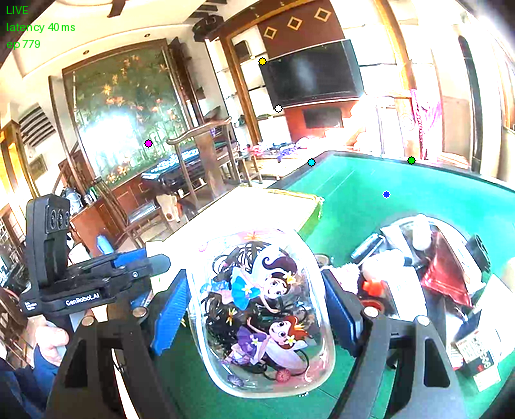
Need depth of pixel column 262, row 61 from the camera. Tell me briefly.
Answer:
2.04 meters.
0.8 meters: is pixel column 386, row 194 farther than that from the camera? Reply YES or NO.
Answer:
NO
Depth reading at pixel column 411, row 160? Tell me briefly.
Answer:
About 0.49 meters from the camera.
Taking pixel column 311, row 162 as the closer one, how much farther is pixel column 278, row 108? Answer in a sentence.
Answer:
Depth difference is 1.61 meters.
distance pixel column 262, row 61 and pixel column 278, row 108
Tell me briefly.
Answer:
Approximately 0.74 meters.
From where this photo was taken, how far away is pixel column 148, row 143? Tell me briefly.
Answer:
About 2.57 meters.
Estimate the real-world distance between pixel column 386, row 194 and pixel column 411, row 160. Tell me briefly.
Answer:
Around 0.27 meters.
